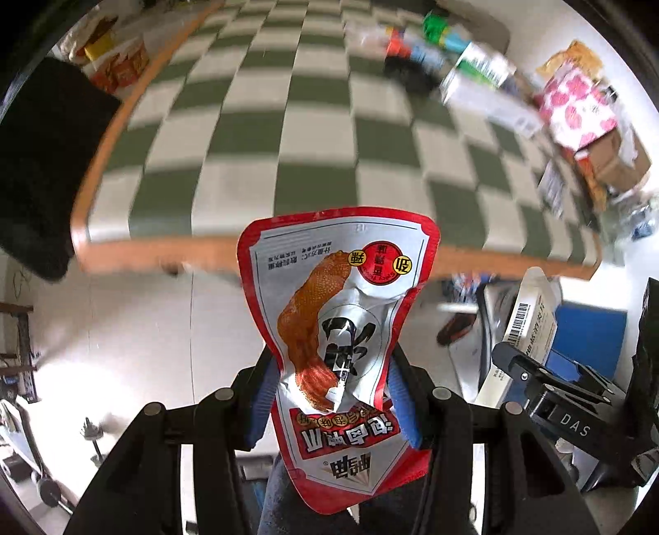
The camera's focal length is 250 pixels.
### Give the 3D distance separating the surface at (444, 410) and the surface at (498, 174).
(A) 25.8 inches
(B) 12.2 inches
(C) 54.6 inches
B

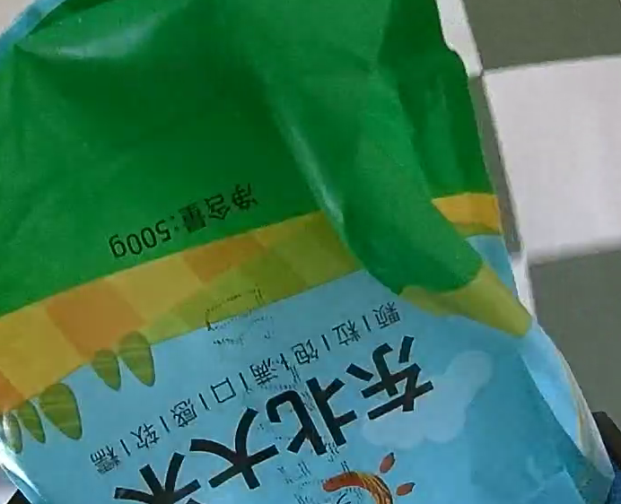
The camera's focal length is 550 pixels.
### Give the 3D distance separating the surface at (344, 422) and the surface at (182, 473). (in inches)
1.0 inches

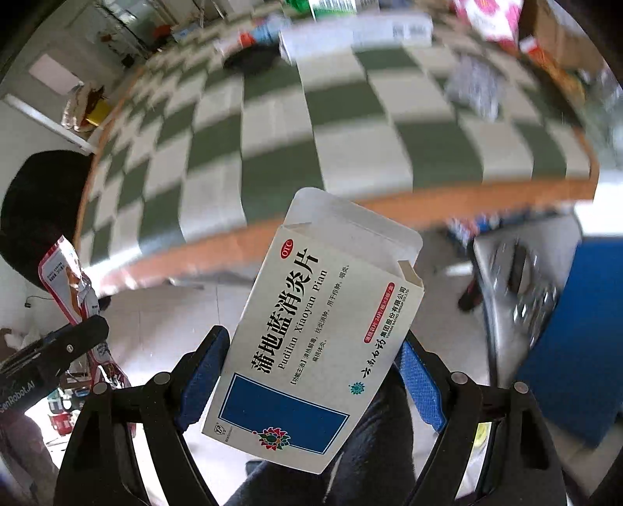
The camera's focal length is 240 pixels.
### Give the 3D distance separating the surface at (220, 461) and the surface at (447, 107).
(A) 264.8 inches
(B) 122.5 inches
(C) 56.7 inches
C

